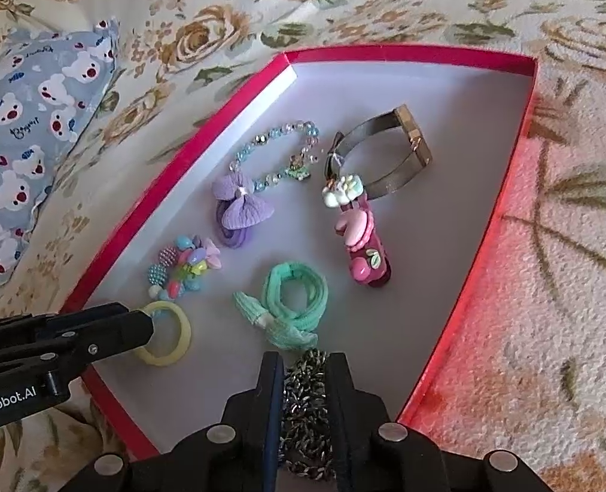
pixel 340,94 observed depth: 0.26 meters
shallower of pixel 170,221 and pixel 206,97: pixel 170,221
3D dist pixel 225,486 to pixel 226,91: 0.40 meters
pixel 122,484 depth value: 0.06 meters
closer one (pixel 225,486, pixel 226,91): pixel 225,486
